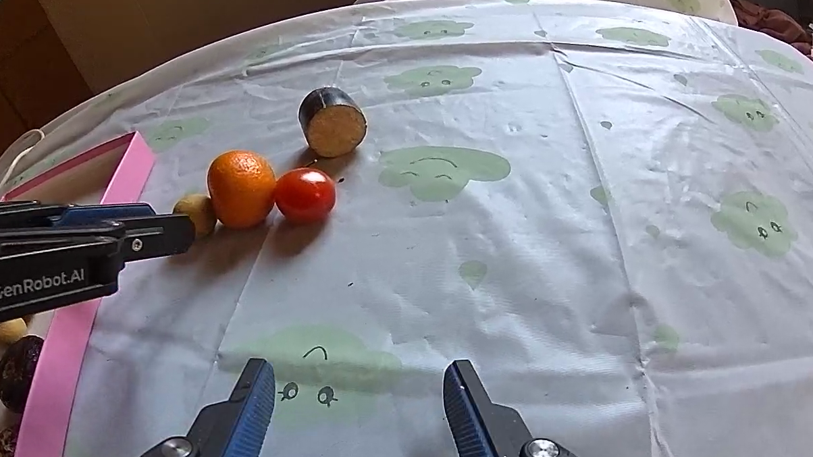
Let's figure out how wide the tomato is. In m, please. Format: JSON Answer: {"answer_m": 0.030}
